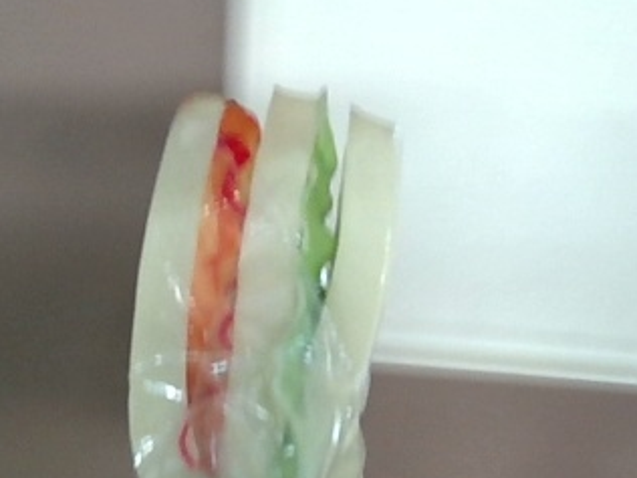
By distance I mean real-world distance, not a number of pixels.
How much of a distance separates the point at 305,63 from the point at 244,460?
0.233 m

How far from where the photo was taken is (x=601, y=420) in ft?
1.273

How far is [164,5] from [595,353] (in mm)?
259

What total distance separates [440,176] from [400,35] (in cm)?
6.6

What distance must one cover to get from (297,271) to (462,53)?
0.209 metres

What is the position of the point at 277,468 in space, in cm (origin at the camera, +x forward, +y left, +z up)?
(14.1, 0.7, -4.1)

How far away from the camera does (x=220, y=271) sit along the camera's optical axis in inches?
6.20

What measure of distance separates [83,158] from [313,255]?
232 millimetres

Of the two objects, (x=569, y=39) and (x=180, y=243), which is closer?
(x=180, y=243)

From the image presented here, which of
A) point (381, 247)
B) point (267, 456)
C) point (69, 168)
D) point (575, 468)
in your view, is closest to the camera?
point (267, 456)

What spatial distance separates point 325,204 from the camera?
173 millimetres

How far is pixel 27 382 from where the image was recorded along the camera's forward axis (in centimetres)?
40.2

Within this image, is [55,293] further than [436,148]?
Yes

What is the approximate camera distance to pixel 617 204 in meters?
0.353

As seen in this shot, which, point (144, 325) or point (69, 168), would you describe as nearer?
point (144, 325)

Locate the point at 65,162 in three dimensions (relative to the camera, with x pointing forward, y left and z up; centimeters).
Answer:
(36.6, 11.7, 3.6)

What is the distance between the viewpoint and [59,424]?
40.8cm

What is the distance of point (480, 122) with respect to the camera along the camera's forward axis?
0.345 m

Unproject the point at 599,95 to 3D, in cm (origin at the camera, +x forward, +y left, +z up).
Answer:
(33.8, -12.4, 6.3)

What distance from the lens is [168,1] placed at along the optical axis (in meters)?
0.340

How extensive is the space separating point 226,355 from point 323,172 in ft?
0.164

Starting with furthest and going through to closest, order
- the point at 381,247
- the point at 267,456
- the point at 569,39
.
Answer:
the point at 569,39 → the point at 381,247 → the point at 267,456

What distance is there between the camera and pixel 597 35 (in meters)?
0.331
